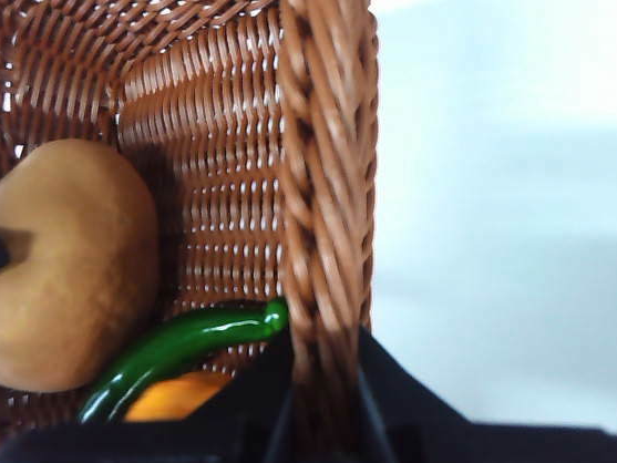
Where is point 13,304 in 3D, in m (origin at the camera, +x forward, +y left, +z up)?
(0.173, 0.100, -0.025)

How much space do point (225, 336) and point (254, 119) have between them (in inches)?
3.32

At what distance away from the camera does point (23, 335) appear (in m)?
0.173

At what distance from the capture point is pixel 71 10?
0.216m

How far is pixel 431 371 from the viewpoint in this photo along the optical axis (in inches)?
10.01

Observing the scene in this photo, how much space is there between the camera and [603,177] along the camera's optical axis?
9.11 inches

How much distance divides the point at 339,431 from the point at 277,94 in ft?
0.431

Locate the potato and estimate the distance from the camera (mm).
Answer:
(60, 264), 178 mm

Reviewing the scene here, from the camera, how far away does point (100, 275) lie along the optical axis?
0.611ft

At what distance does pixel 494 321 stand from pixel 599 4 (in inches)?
6.62

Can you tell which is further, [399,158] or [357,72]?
[399,158]

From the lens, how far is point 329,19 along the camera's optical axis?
96 mm

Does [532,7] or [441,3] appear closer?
[532,7]

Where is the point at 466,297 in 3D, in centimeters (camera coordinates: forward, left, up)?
(25.2, -8.1, -3.4)

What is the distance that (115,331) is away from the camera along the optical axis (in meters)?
0.194

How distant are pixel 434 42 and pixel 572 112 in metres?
0.089

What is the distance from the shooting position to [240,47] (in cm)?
20.3

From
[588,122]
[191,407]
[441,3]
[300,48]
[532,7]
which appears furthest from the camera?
[441,3]
